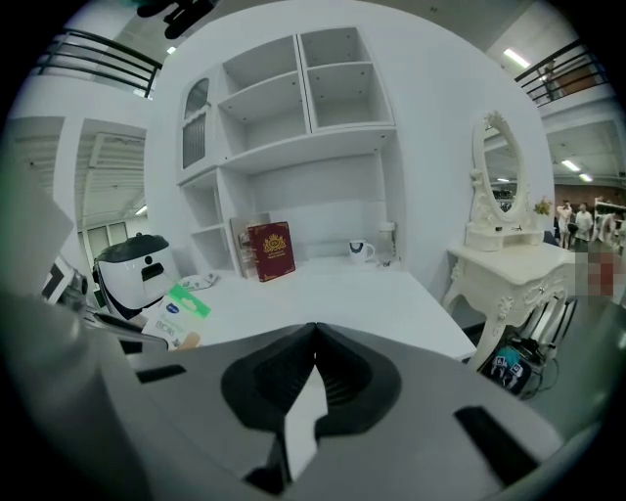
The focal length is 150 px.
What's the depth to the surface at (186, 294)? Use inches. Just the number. 7
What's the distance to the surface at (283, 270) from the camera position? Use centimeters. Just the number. 63
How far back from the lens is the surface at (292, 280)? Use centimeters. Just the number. 57
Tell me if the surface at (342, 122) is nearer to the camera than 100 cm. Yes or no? Yes
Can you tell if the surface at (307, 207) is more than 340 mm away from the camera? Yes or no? Yes
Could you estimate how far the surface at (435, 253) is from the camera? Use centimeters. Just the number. 70
